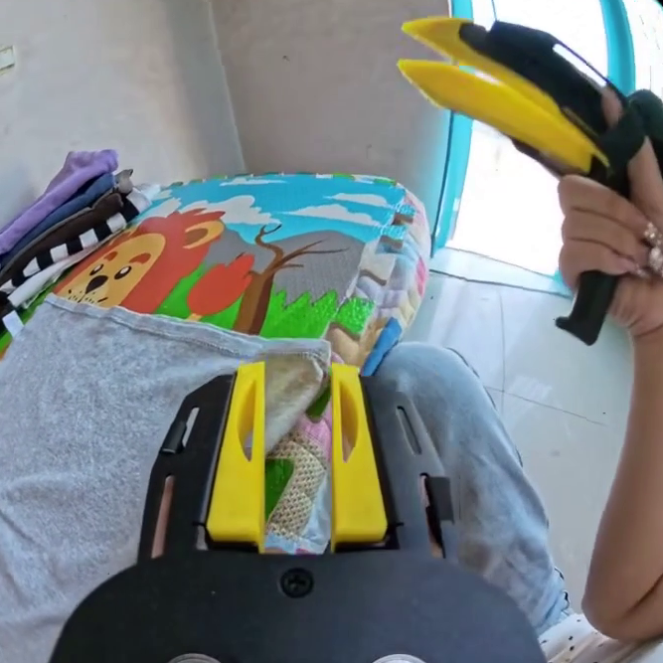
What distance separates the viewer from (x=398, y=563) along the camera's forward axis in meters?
0.044

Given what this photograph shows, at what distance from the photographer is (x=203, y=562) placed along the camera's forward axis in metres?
0.040

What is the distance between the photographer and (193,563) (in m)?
0.040

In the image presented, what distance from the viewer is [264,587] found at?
0.125 feet
